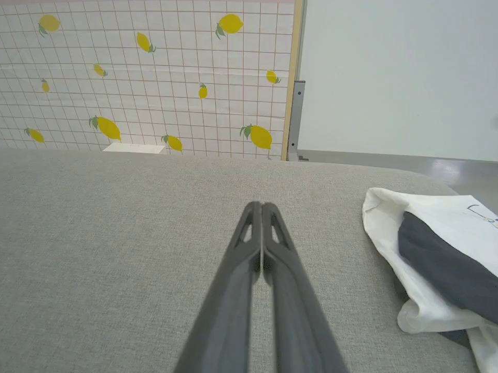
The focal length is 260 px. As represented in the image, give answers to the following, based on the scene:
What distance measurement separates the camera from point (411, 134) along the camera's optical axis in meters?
1.050

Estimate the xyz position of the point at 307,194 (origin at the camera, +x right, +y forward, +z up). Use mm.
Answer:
(84, 365, -12)

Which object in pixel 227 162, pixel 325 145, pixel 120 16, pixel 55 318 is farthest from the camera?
pixel 325 145

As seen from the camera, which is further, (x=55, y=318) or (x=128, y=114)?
(x=128, y=114)

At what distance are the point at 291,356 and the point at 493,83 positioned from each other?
51.65 inches

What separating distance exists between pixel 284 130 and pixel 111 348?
32.94 inches

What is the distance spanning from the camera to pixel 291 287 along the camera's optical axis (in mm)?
68

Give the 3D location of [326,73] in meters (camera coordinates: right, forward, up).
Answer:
(0.291, 0.951, 0.423)

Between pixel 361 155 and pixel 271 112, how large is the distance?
0.519 meters

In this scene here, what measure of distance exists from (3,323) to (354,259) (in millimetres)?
324

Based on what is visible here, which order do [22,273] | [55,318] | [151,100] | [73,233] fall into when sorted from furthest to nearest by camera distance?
[151,100]
[73,233]
[22,273]
[55,318]

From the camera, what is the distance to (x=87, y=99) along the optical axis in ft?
3.081

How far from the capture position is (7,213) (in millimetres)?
316

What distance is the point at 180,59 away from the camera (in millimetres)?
830

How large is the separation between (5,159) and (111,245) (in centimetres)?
36.1

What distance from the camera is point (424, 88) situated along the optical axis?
0.943 meters

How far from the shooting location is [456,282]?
20.1cm

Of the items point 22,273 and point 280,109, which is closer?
point 22,273

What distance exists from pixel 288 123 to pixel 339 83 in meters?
0.267

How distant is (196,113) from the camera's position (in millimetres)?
926

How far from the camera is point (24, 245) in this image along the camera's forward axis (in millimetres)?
271

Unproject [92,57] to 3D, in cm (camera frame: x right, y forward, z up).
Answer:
(-52.7, 85.2, 43.6)

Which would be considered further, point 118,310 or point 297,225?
point 297,225
